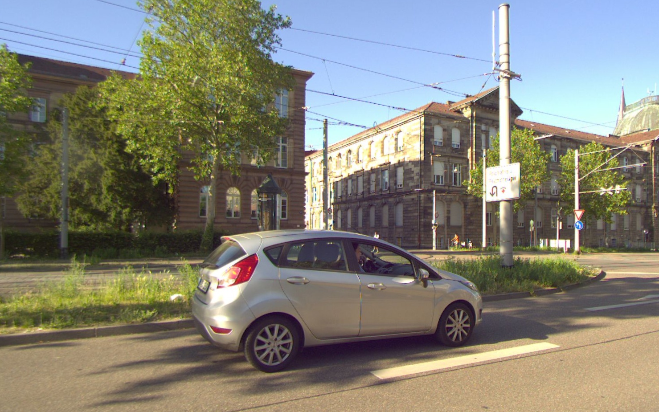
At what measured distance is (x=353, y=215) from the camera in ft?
213

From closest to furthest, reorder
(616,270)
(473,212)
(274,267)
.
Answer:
(274,267) < (616,270) < (473,212)

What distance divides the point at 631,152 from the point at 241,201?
211 feet

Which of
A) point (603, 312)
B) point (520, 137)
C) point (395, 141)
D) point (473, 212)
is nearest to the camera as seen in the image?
point (603, 312)

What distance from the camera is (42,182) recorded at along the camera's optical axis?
140ft

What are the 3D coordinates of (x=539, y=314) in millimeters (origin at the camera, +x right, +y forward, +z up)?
(3709, 7372, -1831)

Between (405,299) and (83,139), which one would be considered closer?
(405,299)

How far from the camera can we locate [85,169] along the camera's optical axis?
35022 millimetres

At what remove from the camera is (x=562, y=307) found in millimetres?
8085

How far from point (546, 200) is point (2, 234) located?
58.4 metres

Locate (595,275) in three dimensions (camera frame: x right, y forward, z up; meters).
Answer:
(8.70, 13.58, -2.18)

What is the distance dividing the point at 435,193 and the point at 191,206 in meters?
26.9

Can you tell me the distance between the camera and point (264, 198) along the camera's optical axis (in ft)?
98.9

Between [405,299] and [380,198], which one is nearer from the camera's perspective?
[405,299]

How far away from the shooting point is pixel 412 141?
52033 mm

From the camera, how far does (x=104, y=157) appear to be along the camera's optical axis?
1354 inches

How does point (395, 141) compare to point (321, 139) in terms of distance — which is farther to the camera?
point (395, 141)

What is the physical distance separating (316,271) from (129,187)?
3799cm

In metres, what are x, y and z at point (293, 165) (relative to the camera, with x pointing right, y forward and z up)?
(-3.32, 42.42, 3.66)

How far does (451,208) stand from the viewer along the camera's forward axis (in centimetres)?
5208

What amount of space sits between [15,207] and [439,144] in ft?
145

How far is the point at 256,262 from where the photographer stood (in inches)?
186

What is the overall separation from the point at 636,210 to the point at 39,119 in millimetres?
82239
